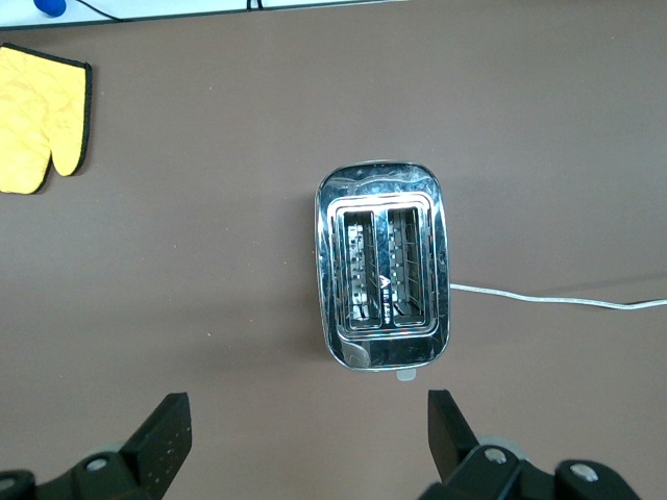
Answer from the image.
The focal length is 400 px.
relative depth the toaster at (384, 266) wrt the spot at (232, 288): -0.182 m
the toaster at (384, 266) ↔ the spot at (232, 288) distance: 0.291 m
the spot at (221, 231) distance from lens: 0.652 m
